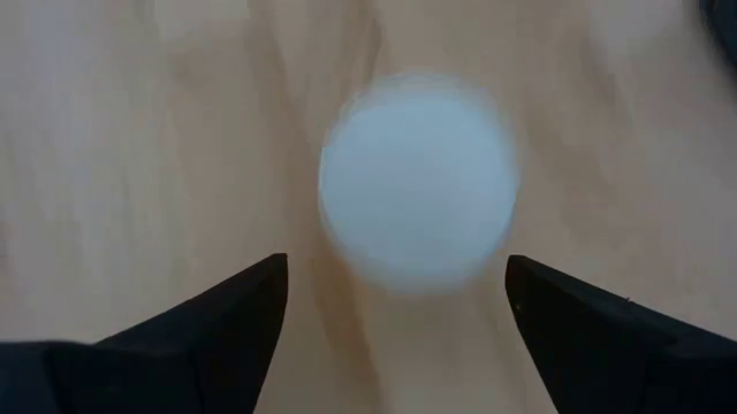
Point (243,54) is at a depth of 16.3 centimeters.
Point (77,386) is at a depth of 3.7 centimeters.
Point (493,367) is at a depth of 14.8 centimeters.
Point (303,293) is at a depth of 14.7 centimeters.
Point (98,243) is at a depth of 14.4 centimeters.
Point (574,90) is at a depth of 17.3 centimeters.
